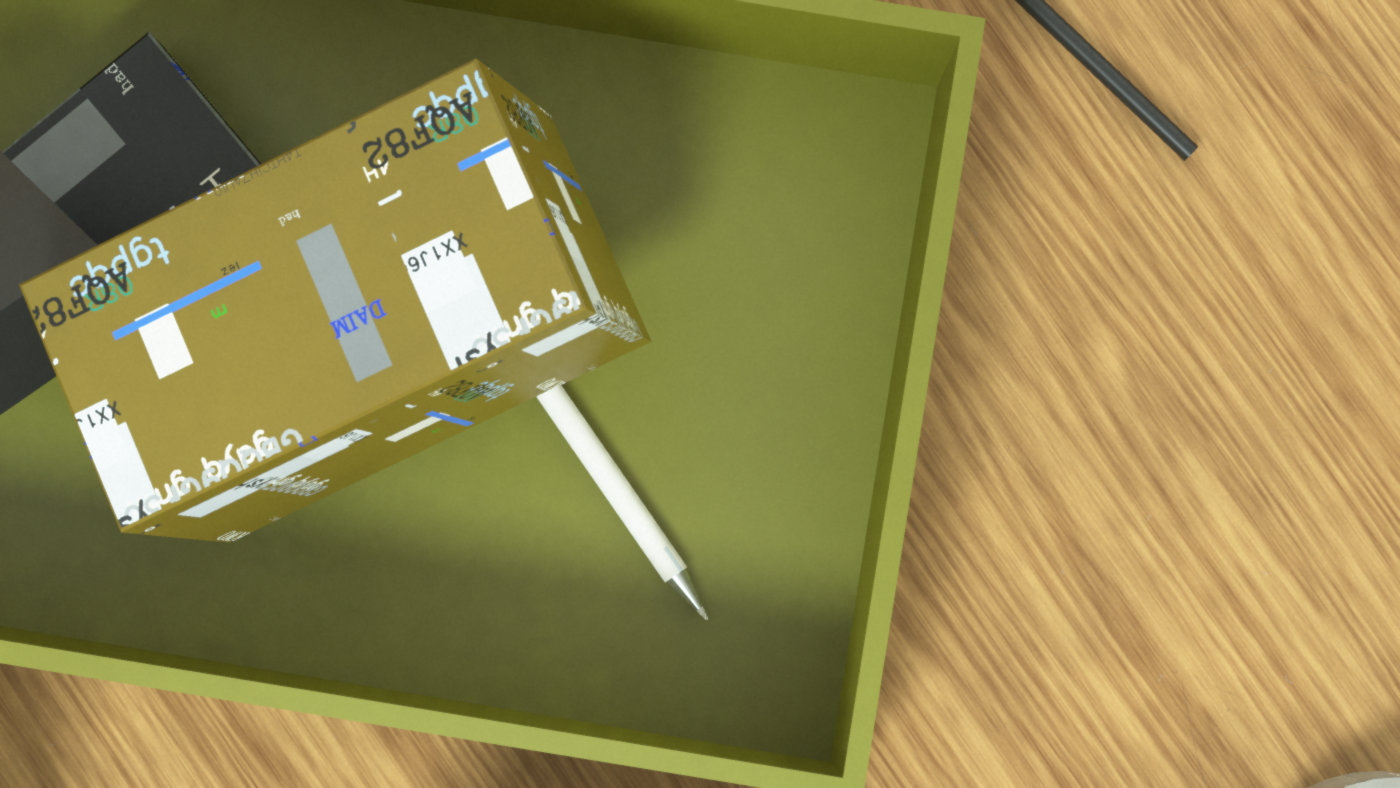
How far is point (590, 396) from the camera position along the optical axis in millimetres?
797

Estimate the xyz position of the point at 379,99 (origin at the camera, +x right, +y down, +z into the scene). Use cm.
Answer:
(-8.9, -8.2, 80.3)

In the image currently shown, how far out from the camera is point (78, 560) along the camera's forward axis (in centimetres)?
79.4

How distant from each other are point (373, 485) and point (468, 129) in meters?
0.150

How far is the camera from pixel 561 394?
791mm

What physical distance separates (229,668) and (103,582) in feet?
0.174

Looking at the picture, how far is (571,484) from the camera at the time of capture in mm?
795

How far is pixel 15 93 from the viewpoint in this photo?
803 mm

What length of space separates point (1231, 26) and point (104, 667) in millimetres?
353

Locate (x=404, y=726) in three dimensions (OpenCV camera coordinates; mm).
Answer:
(-73, 83, 719)

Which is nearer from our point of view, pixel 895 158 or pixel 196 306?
pixel 196 306

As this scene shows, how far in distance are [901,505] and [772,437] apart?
8.1 cm

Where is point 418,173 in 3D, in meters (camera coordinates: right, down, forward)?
(-0.066, -0.052, 0.680)

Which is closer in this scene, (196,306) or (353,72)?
(196,306)

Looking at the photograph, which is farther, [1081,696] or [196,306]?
[1081,696]

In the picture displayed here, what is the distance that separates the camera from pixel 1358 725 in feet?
2.604

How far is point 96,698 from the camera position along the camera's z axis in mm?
794

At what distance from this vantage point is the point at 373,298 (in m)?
0.679

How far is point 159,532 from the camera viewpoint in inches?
27.84

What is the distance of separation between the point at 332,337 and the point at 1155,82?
0.259 meters

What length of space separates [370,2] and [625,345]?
5.52 inches
